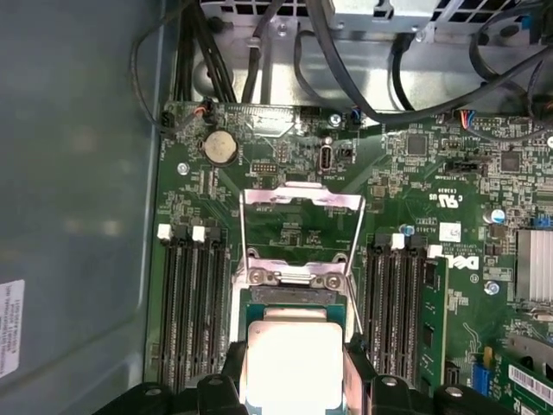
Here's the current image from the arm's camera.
nearer of the green motherboard seen at column 415, row 173 and pixel column 73, row 143: Pixel column 73, row 143.
pixel column 275, row 374 range from camera: 6.0 inches.
range to pixel column 118, row 115: 6.7 inches.
pixel column 396, row 188 vs pixel column 73, row 184 nearer camera: Pixel column 73, row 184.
extra depth of pixel column 421, row 212 over pixel column 47, row 177: 3.6 inches.
the green motherboard seen at column 415, row 173 / pixel column 275, row 374 distance: 5.7 inches.
measured distance pixel column 73, row 143 to pixel column 47, row 177: 0.8 inches.
est. distance pixel column 118, row 115 to pixel column 421, row 212: 7.1 inches.
